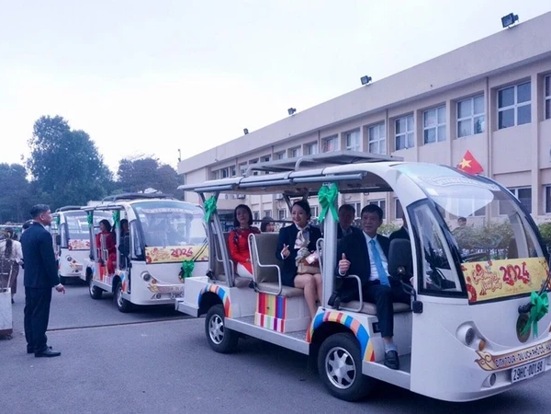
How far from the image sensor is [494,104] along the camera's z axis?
18423 millimetres

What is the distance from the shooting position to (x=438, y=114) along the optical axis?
20926 millimetres

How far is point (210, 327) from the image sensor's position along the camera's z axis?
7.57 meters

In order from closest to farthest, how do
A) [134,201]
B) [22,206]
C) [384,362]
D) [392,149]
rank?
[384,362] < [134,201] < [392,149] < [22,206]

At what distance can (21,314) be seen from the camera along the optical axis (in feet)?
35.6

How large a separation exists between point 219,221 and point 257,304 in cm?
133

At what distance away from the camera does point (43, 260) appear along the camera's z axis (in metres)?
7.21

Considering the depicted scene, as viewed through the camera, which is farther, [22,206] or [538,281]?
[22,206]

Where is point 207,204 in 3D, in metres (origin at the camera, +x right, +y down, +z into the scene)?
(-0.95, -0.03, 7.47)

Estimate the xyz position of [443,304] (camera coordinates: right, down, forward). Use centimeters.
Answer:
(132, 77, 436)

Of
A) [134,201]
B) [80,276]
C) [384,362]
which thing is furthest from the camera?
[80,276]

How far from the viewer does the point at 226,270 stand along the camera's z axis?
23.5 ft

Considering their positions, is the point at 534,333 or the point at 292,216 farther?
the point at 292,216

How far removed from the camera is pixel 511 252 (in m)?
5.01

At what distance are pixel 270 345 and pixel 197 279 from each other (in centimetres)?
145

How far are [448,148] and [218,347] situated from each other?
15.1 metres

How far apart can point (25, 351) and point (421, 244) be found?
5.82 metres

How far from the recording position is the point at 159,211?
10.8 m

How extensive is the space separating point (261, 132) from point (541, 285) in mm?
27984

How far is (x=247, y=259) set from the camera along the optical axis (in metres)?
7.31

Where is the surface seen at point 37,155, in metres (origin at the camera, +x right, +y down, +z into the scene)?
(-26.91, -5.86, 59.54)

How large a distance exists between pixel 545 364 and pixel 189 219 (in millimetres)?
7444

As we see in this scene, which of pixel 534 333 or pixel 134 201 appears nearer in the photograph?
pixel 534 333
